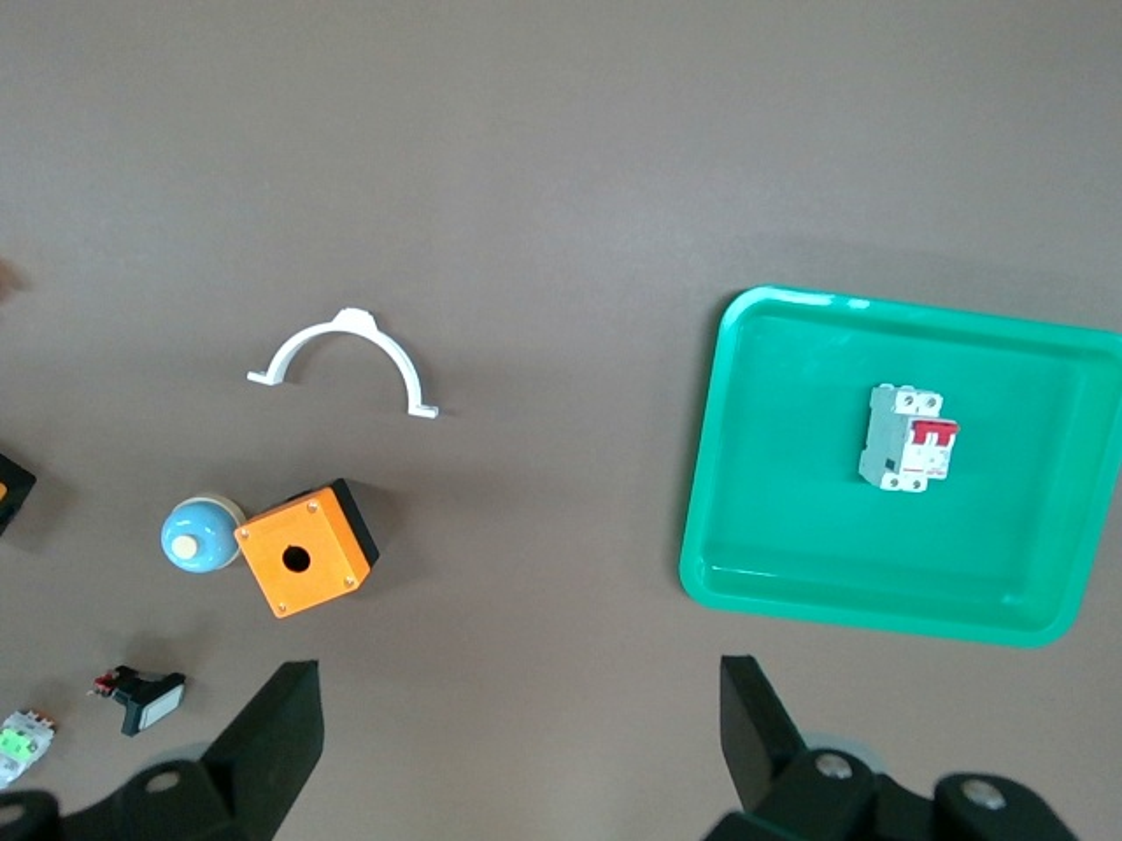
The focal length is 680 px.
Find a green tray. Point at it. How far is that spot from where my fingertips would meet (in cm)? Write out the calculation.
Where the fingertips would meet: pixel (520, 670), depth: about 16.4 cm
Green tray: pixel (735, 526), depth: about 56.9 cm
Forward = object depth - fingertip depth = 56.9 - 16.4 = 40.5 cm
Right of the fingertips: about 15.3 cm
Down from the fingertips: about 2.7 cm
Total distance = sqrt(forward^2 + right^2 + down^2) = sqrt(40.5^2 + 15.3^2 + 2.7^2) = 43.4 cm
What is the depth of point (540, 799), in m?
0.62
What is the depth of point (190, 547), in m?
0.53
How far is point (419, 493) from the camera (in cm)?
56.8
